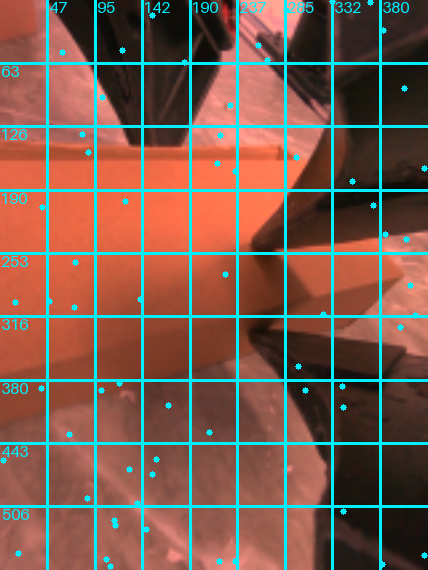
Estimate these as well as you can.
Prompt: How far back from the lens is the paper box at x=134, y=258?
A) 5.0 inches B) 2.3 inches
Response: A

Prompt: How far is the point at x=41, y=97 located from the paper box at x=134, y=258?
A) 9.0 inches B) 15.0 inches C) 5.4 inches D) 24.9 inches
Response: A

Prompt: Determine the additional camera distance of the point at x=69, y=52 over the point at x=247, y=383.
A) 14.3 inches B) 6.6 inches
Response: B

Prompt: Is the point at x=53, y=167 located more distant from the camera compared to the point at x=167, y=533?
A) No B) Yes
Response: B

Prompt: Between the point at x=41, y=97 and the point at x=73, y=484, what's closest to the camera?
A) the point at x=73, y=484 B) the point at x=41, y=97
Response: A

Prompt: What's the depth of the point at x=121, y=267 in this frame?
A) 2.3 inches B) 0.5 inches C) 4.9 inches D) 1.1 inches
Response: C

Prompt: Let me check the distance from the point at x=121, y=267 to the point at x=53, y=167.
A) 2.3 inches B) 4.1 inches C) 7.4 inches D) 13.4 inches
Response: A

